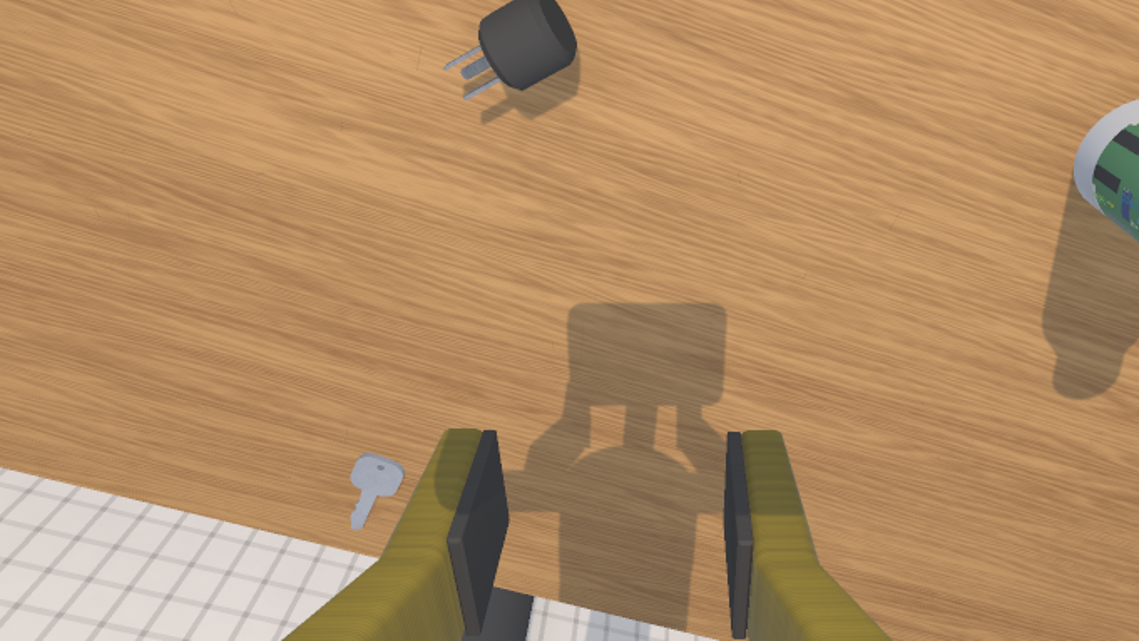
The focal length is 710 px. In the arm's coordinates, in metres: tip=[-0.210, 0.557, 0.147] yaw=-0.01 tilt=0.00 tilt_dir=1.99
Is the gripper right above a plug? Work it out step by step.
Plug: at (522, 42)
Where the gripper would land: (647, 140)
Error right in the picture ≈ -0.041 m
Error up in the picture ≈ 0.049 m
Picture right, in the arm's axes = (cos(yaw), sin(yaw)) = (cos(-0.01), sin(-0.01)) = (1.000, -0.010)
Picture up, in the arm's axes = (-sin(yaw), cos(yaw)) = (0.010, 1.000)
Move = error right × picture right + error up × picture up = -0.041 × (1.000, -0.010) + 0.049 × (0.010, 1.000) = (-0.041, 0.049) m
Target = tip + move = (-0.210, 0.557) + (-0.041, 0.049) = (-0.251, 0.606) m
Distance to move = √((-0.041)² + 0.049²) = 0.064 m
Lined up (within 0.02 m)? 0.064 ≥ 0.02, so no
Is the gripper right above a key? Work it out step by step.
Key: at (373, 482)
Where the gripper would land: (647, 140)
Error right in the picture ≈ -0.154 m
Error up in the picture ≈ -0.196 m
Picture right, in the arm's axes = (cos(yaw), sin(yaw)) = (cos(-0.01), sin(-0.01)) = (1.000, -0.010)
Picture up, in the arm's axes = (-sin(yaw), cos(yaw)) = (0.010, 1.000)
Move = error right × picture right + error up × picture up = -0.154 × (1.000, -0.010) + (-0.196) × (0.010, 1.000) = (-0.156, -0.194) m
Target = tip + move = (-0.210, 0.557) + (-0.156, -0.194) = (-0.366, 0.363) m
Distance to move = √((-0.156)² + (-0.194)²) = 0.249 m
Lined up (within 0.02 m)? 0.249 ≥ 0.02, so no
